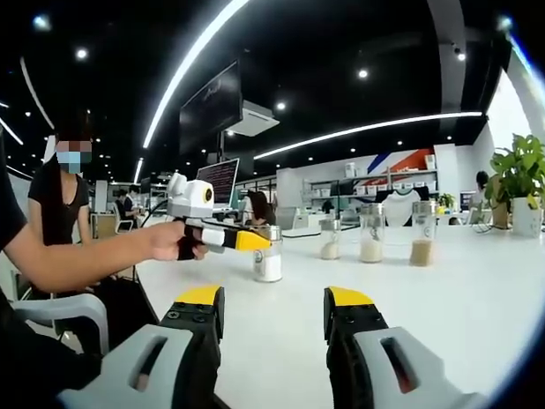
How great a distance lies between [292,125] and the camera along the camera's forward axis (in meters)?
4.18

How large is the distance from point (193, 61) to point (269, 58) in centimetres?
113.0

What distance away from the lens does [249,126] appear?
3.37 m

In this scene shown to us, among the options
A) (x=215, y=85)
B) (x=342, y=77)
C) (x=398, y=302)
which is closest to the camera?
(x=398, y=302)

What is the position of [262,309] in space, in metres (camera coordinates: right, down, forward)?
(-0.011, 0.117, 0.183)

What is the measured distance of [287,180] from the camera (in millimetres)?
6103

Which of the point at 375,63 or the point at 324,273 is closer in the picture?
the point at 324,273

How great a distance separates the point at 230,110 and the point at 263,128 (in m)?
2.96

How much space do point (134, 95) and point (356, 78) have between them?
390.5 cm

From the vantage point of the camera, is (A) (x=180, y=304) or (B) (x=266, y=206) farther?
(B) (x=266, y=206)

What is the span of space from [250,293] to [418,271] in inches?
11.06

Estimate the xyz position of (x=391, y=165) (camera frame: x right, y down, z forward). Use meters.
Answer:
(3.325, -1.098, 4.343)

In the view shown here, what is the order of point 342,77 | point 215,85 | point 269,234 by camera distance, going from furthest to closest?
point 342,77 > point 215,85 > point 269,234

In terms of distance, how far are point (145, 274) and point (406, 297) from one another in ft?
1.29

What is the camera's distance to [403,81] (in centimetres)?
200.1

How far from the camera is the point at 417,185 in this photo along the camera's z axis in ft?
12.03

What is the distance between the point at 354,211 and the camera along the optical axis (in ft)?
15.12

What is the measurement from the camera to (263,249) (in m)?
0.26

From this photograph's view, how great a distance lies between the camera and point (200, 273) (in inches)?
11.69

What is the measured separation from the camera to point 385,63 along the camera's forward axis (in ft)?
5.68

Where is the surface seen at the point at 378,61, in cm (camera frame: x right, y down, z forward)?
(152.6, -207.3, 174.8)

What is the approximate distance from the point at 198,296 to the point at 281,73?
3.15 meters
